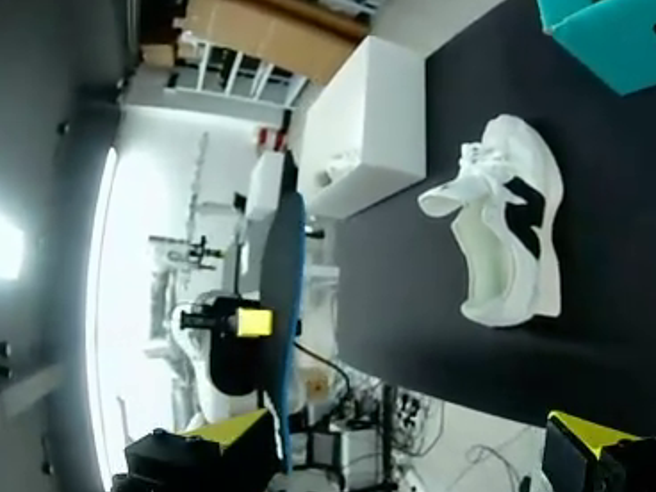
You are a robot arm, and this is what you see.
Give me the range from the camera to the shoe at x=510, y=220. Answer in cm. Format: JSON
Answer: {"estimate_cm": 39.5}
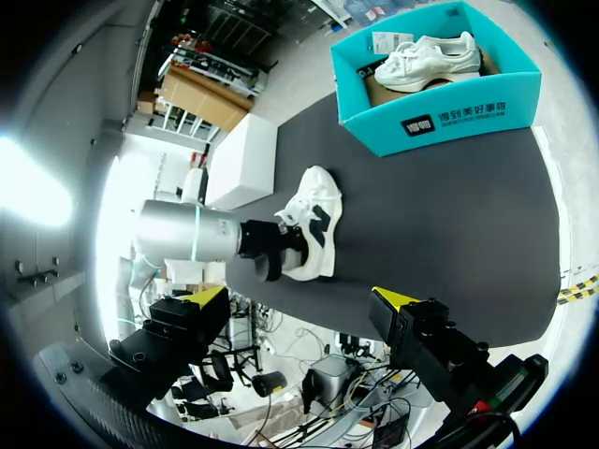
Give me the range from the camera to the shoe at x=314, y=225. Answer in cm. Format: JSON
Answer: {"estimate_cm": 44.7}
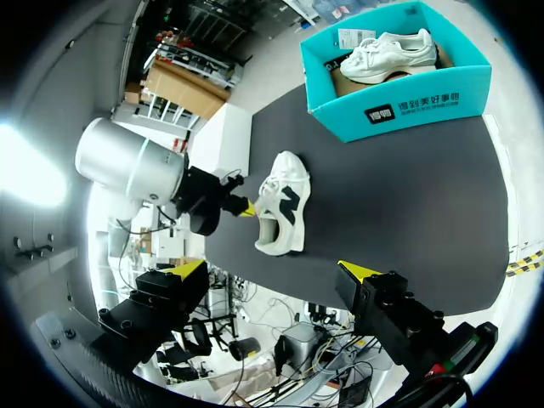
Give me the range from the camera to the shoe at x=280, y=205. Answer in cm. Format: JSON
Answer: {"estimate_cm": 44.2}
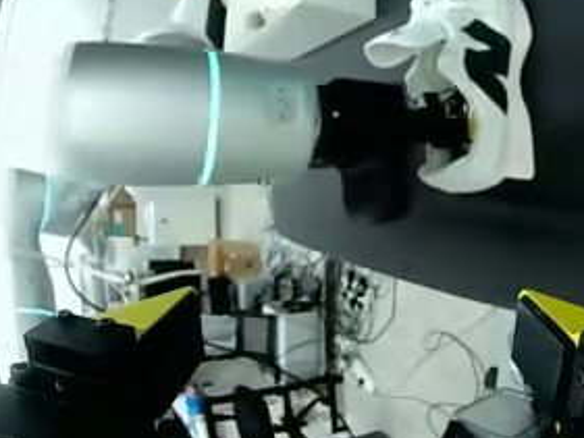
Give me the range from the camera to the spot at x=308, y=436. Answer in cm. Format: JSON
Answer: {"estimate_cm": 254.0}
